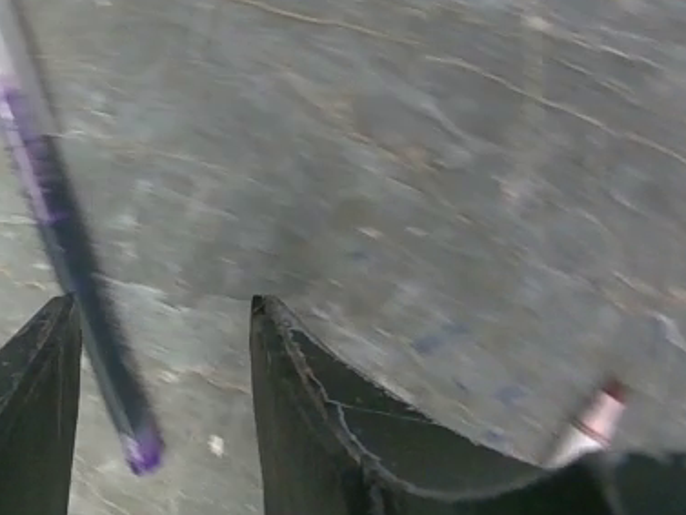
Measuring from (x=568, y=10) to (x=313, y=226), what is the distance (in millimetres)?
86

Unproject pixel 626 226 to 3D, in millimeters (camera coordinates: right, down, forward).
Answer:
(74, -9, 231)

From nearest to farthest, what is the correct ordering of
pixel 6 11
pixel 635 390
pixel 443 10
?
pixel 6 11 < pixel 443 10 < pixel 635 390

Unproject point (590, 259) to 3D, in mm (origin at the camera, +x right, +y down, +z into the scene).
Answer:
(65, 0, 232)

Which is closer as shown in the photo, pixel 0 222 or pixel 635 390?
pixel 0 222

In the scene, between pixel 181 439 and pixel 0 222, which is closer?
pixel 0 222

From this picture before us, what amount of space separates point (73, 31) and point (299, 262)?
8.7 cm

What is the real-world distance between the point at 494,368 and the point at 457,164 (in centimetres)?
5.8

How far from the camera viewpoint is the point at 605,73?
222mm

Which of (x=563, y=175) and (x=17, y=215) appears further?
(x=563, y=175)

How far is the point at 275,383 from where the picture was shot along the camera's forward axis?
10.9 cm

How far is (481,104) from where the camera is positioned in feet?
0.715

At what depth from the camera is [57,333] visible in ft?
0.379

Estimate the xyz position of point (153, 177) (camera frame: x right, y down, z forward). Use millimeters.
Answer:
(-51, -22, 207)

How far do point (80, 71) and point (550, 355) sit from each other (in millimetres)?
151

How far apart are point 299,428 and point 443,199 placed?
13.9 cm

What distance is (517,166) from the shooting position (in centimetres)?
22.3

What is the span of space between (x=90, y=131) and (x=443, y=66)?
0.095 m

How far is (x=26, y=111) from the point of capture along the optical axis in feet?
0.624

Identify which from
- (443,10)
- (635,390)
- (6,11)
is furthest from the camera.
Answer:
(635,390)

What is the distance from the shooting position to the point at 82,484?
0.222 m

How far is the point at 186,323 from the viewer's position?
0.217 meters

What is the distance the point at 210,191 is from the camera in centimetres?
21.1
